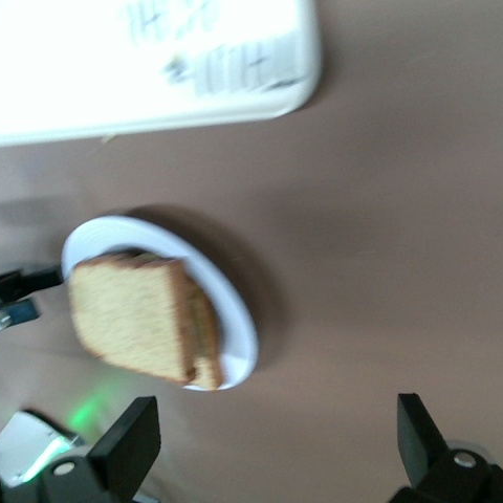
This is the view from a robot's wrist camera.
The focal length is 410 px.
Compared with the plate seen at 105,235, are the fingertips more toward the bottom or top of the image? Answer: Bottom
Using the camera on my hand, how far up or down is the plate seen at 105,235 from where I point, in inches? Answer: 2.0 inches up
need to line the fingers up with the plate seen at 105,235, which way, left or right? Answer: Left
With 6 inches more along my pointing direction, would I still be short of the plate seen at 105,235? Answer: Yes
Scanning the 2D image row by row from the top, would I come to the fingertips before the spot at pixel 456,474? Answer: Yes
